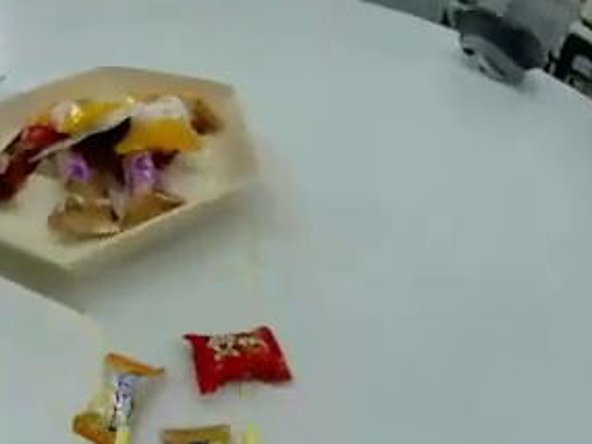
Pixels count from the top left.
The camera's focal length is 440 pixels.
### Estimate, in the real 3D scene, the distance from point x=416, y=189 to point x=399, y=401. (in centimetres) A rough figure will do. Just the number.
17

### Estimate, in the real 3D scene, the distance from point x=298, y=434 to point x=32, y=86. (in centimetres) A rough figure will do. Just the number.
40

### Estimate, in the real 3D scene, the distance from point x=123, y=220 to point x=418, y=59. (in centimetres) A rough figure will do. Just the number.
48

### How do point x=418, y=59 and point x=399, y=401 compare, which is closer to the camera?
point x=399, y=401

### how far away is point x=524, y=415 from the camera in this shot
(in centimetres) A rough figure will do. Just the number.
20

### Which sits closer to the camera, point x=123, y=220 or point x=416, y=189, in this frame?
point x=123, y=220

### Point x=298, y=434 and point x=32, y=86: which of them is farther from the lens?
point x=32, y=86

